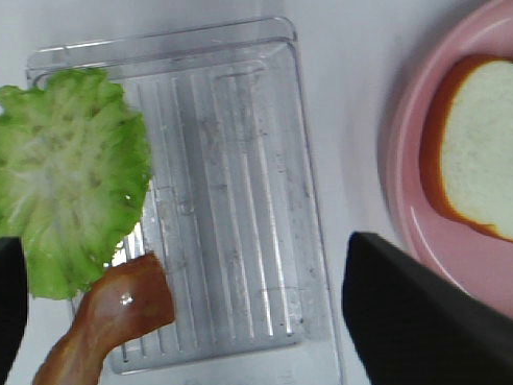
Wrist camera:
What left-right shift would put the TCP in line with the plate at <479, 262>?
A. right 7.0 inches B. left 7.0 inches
A. right 7.0 inches

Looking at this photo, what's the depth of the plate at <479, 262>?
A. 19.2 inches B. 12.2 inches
B. 12.2 inches

